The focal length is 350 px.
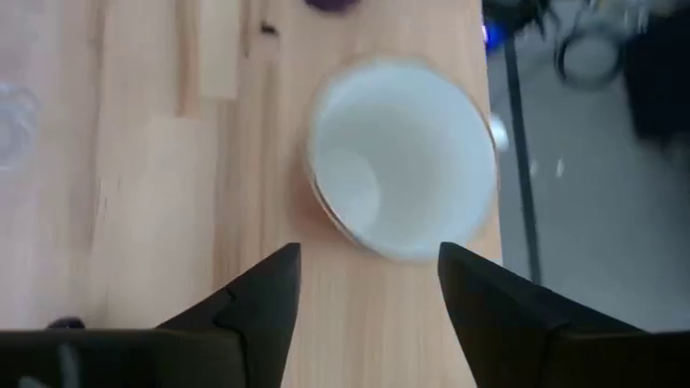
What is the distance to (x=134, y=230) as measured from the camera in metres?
0.343

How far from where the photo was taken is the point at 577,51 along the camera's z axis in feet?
5.672

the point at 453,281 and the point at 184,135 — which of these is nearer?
the point at 453,281

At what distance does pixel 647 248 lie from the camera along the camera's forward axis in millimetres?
1690

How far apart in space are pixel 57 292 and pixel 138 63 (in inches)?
9.41

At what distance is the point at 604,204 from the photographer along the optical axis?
1643mm

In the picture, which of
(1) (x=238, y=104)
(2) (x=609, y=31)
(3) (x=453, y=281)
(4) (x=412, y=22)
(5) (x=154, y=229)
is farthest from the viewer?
(2) (x=609, y=31)

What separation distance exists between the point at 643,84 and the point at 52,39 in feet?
7.788

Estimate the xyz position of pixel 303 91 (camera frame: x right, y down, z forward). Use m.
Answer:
(-0.030, -0.080, 0.265)

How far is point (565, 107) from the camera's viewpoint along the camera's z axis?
1652mm

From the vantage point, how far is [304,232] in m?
0.250

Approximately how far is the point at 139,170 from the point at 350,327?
264mm

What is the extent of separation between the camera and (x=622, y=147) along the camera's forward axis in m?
1.735

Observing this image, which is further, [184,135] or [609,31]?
[609,31]

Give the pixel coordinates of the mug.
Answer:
(401, 156)

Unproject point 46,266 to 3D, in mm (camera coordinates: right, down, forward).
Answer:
(-271, 64, 316)

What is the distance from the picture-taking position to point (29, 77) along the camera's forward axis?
13.09 inches

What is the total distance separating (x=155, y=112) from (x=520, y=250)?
148.4 cm
